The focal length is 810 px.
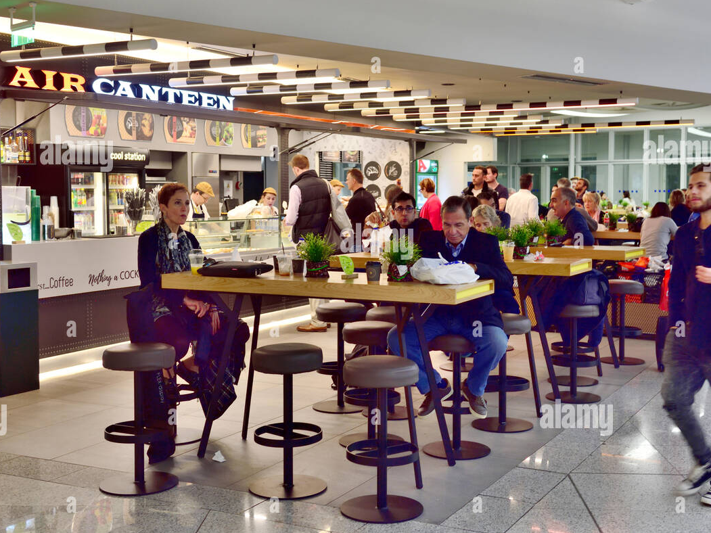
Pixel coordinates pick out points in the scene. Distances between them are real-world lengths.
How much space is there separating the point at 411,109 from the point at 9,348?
9.41m

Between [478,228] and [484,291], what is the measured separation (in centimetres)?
211

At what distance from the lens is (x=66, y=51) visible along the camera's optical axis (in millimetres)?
6871

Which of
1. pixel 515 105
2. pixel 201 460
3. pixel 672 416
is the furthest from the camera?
pixel 515 105

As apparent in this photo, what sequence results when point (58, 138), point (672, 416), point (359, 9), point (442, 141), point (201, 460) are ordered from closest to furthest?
point (672, 416) → point (201, 460) → point (359, 9) → point (58, 138) → point (442, 141)

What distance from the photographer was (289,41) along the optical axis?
272 inches

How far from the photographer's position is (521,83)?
1451 centimetres

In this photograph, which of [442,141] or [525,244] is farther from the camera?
[442,141]

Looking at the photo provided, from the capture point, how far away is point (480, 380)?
4948 millimetres

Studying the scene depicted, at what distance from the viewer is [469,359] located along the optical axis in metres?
7.75

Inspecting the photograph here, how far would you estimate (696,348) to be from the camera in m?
3.79

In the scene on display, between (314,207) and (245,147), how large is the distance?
4.45 meters

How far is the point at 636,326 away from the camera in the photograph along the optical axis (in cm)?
871

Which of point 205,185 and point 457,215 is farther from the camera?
point 205,185

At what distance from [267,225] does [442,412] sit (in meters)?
5.42

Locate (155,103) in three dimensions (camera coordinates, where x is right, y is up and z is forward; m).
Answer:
(-2.11, 1.73, 8.66)

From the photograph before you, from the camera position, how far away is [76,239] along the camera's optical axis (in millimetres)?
7380

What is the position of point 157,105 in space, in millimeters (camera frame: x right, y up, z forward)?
(-2088, 1693, 8644)

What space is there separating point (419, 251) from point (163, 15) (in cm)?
281

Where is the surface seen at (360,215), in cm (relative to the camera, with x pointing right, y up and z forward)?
(5, 58, 927)

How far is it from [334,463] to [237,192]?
9042 mm

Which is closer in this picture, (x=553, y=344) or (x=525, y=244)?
(x=525, y=244)

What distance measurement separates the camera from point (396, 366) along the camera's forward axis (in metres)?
3.86
